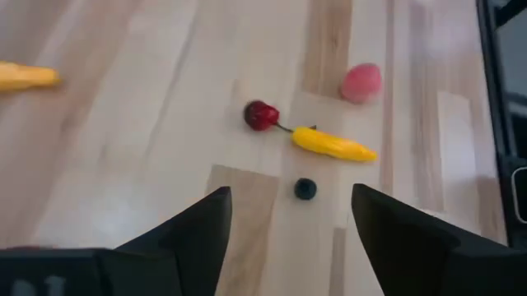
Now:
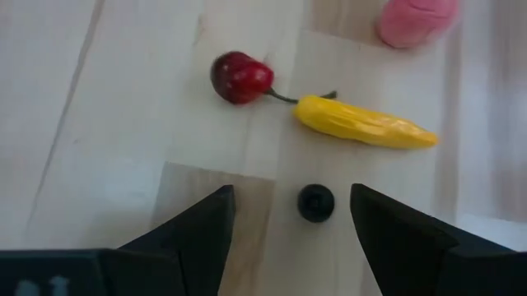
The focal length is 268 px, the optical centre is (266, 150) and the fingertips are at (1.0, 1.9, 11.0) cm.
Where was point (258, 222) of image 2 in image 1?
[269, 201]
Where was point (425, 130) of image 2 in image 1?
[369, 150]
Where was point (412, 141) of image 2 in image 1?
[362, 156]
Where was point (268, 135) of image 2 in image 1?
[275, 149]
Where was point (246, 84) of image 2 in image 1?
[264, 119]
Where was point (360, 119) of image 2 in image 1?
[329, 141]
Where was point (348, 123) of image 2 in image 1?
[323, 145]
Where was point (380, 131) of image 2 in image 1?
[342, 148]
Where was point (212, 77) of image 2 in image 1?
[244, 114]
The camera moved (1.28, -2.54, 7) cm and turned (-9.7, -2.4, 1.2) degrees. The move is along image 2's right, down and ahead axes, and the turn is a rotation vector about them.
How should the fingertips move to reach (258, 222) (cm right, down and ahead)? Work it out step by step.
Match in image 1: (269, 201)
Lens distortion: small
With the camera's turn undone = (269, 201) rotated by (9.7, 2.4, -1.2) degrees = (281, 155)
Disparity in y = 155 - 222 = -67 px
Pixels from centre = 155 - 150 = 5 px
Depth = (focal length * move down - pixels from centre * move ahead) / disparity = (268 * (-2.54) - 5 * 7) / (-67) = (-680.72 - 35) / (-67) = -715.72 / (-67) = 10.7 cm
Right of the camera = (x - centre x) * depth / focal length = (258 - 266) * 10.7 / 268 = -0.3 cm
Down from the camera = (y - centre y) * depth / focal length = (222 - 150) * 10.7 / 268 = 2.9 cm
From the fingertips = (right, down, depth) - fingertips = (-0.3, 2.9, 10.7) - (1.0, 1.9, 11.0) = (-1.3, 1.0, -0.3) cm
Is that point where the fingertips would close? yes
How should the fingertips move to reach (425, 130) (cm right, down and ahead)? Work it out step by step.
Match in image 1: (369, 150)
Lens distortion: small
With the camera's turn undone = (369, 150) rotated by (9.7, 2.4, -1.2) degrees = (383, 101)
Disparity in x = 383 - 425 = -42 px
Pixels from centre = 383 - 266 = 117 px
Depth = (focal length * move right - pixels from centre * move ahead) / disparity = (268 * 1.28 - 117 * 7) / (-42) = (343.04 - 819) / (-42) = -475.96 / (-42) = 11.3 cm
Right of the camera = (x - centre x) * depth / focal length = (425 - 266) * 11.3 / 268 = 6.7 cm
Down from the camera = (y - centre y) * depth / focal length = (130 - 150) * 11.3 / 268 = -0.8 cm
From the fingertips = (right, down, depth) - fingertips = (6.7, -0.8, 11.3) - (1.0, 1.9, 11.0) = (5.7, -2.7, 0.3) cm
Is that point where the fingertips would close? no
